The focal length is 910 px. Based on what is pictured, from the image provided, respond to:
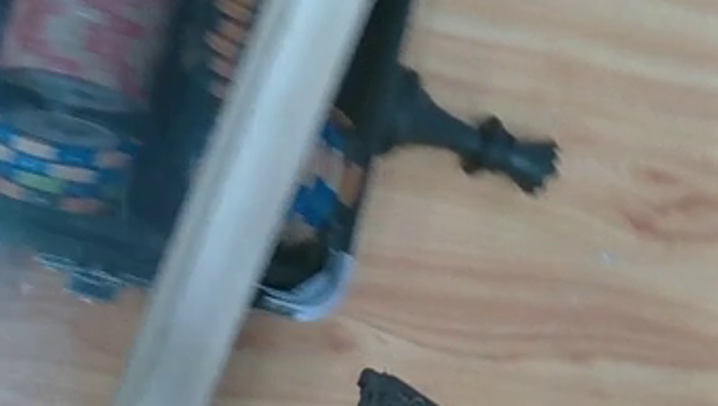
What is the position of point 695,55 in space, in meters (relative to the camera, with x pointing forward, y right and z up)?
(0.296, 0.096, 0.042)

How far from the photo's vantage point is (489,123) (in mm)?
263

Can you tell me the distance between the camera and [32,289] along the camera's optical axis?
23.9 cm

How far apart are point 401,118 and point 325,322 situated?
0.198 ft

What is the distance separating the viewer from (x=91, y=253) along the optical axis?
8.25 inches

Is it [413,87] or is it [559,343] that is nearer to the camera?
[413,87]

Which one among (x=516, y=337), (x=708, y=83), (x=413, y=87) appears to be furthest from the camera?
(x=708, y=83)

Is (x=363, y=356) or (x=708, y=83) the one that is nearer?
(x=363, y=356)

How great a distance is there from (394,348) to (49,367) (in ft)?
0.323

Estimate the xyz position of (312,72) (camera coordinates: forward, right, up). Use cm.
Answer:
(20.7, -1.1, 2.9)

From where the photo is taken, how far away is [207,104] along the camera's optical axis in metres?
0.222

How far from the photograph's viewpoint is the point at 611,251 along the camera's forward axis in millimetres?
283

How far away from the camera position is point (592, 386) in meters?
0.278

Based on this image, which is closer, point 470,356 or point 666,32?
point 470,356

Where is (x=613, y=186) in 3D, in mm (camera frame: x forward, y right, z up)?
(285, 72, 4)

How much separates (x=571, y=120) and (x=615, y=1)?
3.8 cm

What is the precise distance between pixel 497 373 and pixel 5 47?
0.536ft

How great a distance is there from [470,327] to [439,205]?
3.6 cm

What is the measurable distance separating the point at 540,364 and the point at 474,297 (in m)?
0.027

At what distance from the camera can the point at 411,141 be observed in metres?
0.258

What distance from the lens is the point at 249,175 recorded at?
0.674 feet

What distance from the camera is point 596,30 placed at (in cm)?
28.9

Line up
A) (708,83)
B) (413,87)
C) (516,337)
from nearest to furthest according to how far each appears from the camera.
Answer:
1. (413,87)
2. (516,337)
3. (708,83)
